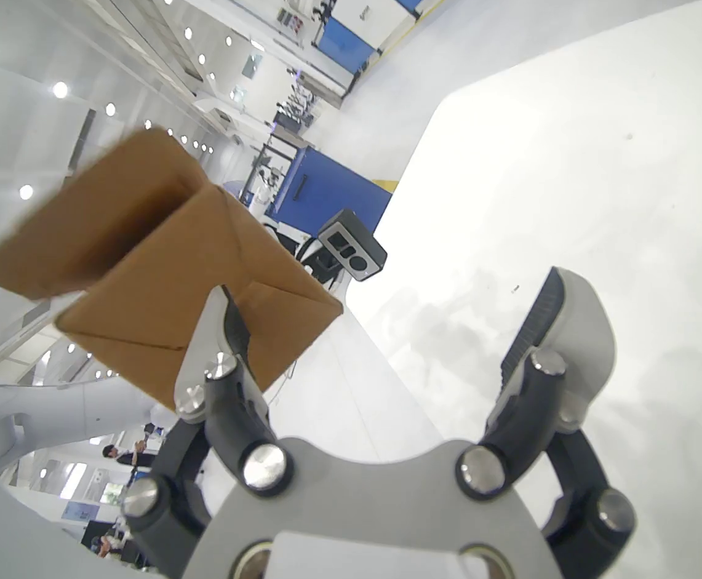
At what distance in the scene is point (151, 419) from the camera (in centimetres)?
52.3

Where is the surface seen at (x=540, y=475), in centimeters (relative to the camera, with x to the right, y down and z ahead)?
(17.5, 17.1, 26.5)

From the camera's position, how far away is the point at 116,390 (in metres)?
0.49

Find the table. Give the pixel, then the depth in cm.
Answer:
(552,142), 37.1 cm

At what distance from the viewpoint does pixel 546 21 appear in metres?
1.38

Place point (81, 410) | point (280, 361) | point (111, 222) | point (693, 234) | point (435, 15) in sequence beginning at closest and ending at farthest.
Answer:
point (111, 222) < point (280, 361) < point (693, 234) < point (81, 410) < point (435, 15)

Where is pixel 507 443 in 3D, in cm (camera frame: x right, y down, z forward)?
(3.3, 3.2, 6.1)

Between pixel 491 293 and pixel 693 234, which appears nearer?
pixel 693 234

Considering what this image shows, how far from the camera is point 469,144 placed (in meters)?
0.54

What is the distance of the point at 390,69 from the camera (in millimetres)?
3653

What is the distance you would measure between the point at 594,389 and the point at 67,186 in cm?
17.1

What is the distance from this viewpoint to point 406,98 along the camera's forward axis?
278.5 cm

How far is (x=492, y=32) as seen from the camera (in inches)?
71.89

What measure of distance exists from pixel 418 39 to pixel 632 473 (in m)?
4.26

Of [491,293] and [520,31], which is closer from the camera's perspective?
[491,293]

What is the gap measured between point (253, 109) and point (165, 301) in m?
6.70

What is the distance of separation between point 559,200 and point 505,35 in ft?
7.07

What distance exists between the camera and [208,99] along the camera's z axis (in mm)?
5505
